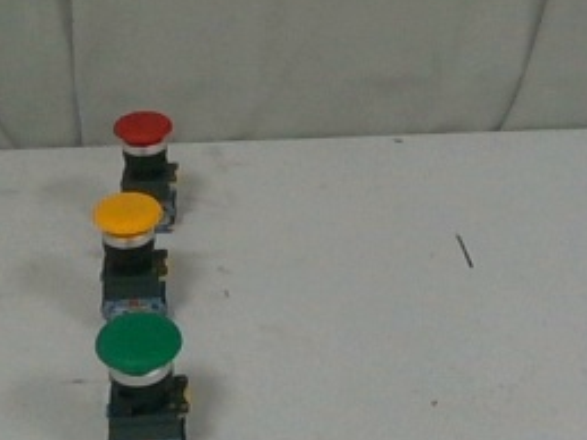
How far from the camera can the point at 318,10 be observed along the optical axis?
0.647 meters

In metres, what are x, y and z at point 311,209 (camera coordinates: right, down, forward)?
(0.012, -0.008, 0.637)

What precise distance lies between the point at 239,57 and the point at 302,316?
22.3cm

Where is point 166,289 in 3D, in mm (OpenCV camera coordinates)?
(-79, 42, 554)

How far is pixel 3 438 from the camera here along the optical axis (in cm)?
44.6

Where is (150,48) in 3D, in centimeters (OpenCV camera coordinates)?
(-10.5, -12.6, 65.1)

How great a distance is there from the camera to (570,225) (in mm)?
630

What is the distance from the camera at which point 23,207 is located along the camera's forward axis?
2.063ft

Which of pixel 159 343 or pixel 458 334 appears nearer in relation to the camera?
pixel 159 343

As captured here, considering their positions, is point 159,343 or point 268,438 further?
point 268,438

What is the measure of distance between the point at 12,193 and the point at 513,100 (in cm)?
39.1

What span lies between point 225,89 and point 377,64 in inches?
4.55

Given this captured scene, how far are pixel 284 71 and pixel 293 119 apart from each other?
0.045 m

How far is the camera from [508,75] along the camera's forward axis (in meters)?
0.702

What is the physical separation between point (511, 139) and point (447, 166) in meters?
0.074

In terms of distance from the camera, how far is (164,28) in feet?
2.104

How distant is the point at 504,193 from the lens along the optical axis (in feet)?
2.172

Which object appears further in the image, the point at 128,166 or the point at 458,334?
the point at 128,166

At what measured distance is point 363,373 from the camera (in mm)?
497

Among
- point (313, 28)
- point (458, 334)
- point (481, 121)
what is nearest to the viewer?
point (458, 334)

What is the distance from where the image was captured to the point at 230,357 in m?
0.504

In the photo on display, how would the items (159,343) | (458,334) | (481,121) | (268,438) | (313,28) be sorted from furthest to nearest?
(481,121), (313,28), (458,334), (268,438), (159,343)

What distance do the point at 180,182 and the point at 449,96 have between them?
0.220 m
